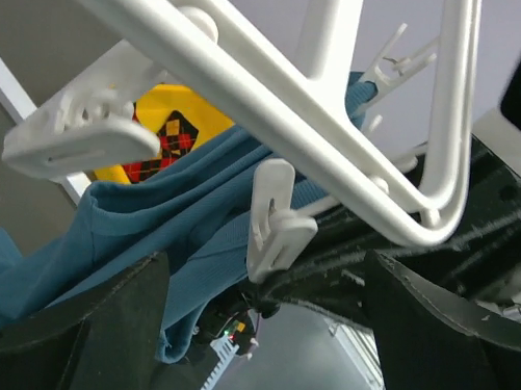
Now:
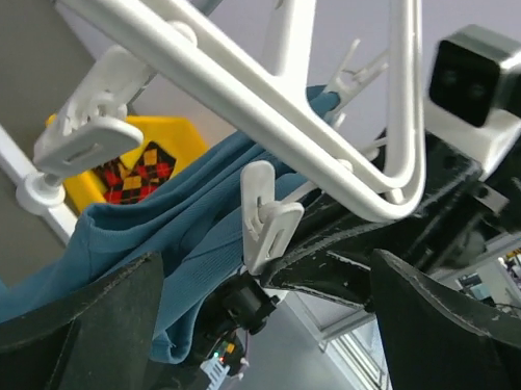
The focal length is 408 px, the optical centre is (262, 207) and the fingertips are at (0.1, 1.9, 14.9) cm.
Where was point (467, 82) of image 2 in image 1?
out of view
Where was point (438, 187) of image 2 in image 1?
[487, 220]
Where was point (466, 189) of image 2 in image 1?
out of view
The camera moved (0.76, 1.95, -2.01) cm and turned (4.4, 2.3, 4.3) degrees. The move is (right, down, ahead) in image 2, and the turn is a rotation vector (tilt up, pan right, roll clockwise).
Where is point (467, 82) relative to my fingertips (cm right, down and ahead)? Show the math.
In image 1: out of view, so can't triangulate
Depth ≈ 21.8 cm
Right of the camera ≈ 11.1 cm
Down from the camera ≈ -6.8 cm
From the fingertips = (right, down, depth) − fingertips = (11.1, -6.8, 21.8) − (0.1, 1.9, 14.9) = (11.0, -8.7, 6.9) cm
If I closed now, would that point be between the fingertips? no
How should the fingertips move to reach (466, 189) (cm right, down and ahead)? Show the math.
In image 1: out of view, so can't triangulate
Depth ≈ 21.3 cm
Right of the camera ≈ 10.8 cm
Down from the camera ≈ -0.9 cm
From the fingertips = (right, down, depth) − fingertips = (10.8, -0.9, 21.3) − (0.1, 1.9, 14.9) = (10.7, -2.8, 6.4) cm
If I closed now, would that point be between the fingertips? no
